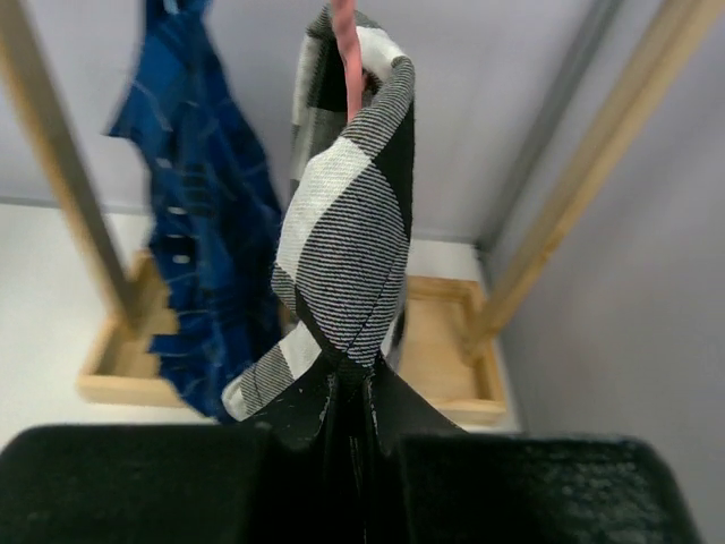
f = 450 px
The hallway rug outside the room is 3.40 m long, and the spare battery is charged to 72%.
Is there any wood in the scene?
Yes, there is.
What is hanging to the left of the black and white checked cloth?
A blue patterned cloth.
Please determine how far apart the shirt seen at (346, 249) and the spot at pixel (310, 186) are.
Around 0.017 meters.
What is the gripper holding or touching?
The black and white checked cloth.
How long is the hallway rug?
The hallway rug is 3.40 m long.
